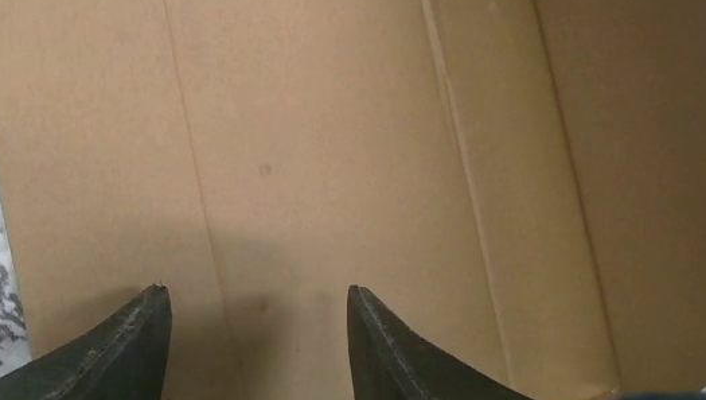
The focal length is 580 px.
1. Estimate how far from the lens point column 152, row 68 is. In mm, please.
Around 158 millimeters.
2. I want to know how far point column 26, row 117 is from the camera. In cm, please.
Around 14.1 centimeters.
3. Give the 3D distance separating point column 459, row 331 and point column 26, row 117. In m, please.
Around 0.145 meters.
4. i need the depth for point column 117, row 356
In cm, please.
Around 9.3 centimeters.
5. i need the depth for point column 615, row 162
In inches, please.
Around 8.4 inches.
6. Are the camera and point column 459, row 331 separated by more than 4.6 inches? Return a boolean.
True
